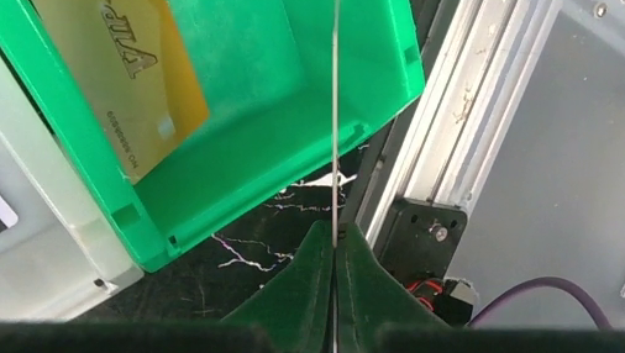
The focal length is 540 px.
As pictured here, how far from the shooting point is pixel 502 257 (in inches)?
16.76

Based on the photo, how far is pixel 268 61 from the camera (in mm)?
248

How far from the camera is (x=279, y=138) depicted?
0.237m

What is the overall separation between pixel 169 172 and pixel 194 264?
0.062 meters

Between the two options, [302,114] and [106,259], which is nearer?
[106,259]

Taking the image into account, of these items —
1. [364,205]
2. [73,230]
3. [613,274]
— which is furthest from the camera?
[613,274]

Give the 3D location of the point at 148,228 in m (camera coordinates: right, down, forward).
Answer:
(-0.050, 0.016, 0.166)

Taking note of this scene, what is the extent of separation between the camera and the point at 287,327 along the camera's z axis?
0.079m

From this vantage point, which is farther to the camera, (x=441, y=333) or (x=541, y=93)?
(x=541, y=93)

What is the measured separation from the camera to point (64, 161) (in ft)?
0.470

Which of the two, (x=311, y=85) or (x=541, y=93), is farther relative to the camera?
(x=541, y=93)

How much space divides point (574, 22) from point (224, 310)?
0.991 feet

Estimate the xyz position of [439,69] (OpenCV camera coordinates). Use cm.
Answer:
(7.5, -6.3, 31.2)

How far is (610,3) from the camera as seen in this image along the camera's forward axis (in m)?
0.376

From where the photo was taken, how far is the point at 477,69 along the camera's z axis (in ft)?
1.082

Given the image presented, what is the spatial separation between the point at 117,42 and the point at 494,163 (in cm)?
27.3

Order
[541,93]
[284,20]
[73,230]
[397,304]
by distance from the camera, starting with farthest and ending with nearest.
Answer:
1. [541,93]
2. [284,20]
3. [73,230]
4. [397,304]

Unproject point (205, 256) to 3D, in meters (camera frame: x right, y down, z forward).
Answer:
(-0.054, 0.040, 0.276)

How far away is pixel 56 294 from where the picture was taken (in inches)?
7.71

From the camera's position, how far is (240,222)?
0.916 ft

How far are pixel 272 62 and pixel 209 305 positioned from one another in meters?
0.132

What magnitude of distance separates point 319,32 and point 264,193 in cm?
7.2

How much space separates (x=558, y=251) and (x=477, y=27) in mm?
256
